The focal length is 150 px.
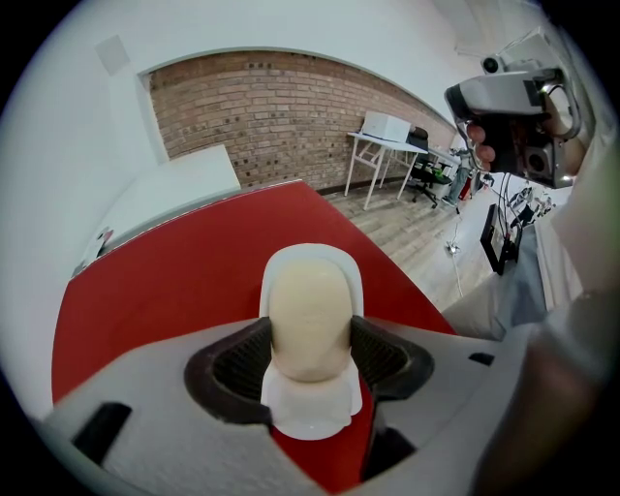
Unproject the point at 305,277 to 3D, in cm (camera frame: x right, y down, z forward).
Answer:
(-0.2, 1.8, 8.7)

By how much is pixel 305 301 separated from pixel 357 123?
81.28 inches

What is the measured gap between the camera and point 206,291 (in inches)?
6.98

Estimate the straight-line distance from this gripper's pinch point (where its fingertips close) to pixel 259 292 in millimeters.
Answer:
105

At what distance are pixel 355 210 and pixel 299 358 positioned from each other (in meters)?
1.850

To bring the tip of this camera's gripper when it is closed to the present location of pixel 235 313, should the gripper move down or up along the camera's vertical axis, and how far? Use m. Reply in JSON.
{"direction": "down", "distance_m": 0.029}

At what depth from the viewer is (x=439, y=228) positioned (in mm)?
1673

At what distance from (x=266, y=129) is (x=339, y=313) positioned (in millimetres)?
1514

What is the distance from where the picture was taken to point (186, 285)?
17.9 cm

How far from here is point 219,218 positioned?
276 mm

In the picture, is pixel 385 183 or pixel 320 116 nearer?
pixel 320 116

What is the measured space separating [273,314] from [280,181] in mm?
377

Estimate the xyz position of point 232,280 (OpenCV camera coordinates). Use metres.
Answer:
(-0.108, 0.046, 0.192)

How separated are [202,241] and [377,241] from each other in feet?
4.923

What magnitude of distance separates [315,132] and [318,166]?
0.392m

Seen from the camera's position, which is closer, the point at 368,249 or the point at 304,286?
the point at 304,286

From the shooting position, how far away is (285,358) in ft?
0.271

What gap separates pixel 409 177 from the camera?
2.486m

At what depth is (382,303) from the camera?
17.2 cm

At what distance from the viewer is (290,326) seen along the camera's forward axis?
0.083m

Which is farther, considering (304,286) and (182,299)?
(182,299)

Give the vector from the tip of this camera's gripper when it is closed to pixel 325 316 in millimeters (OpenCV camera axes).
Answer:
(1, -13, -27)

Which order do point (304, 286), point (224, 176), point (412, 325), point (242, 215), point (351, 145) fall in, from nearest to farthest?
point (304, 286), point (412, 325), point (242, 215), point (224, 176), point (351, 145)

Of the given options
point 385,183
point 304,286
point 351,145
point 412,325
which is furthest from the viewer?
point 385,183

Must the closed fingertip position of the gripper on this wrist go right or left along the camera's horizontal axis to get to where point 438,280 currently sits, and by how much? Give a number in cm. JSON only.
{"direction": "right", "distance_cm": 126.8}

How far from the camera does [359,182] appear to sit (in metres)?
2.076

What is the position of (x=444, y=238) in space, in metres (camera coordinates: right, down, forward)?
(1.794, -0.123, 1.540)
